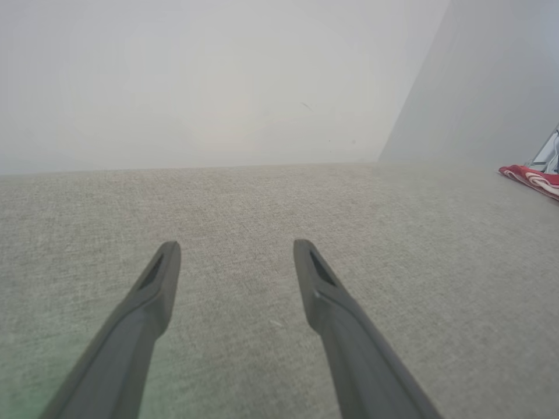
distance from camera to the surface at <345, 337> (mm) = 67
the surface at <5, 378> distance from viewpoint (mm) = 78
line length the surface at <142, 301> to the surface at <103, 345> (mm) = 14
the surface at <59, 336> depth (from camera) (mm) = 92
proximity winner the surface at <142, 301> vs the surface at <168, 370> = surface at <142, 301>
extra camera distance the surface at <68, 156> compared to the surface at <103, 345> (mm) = 285
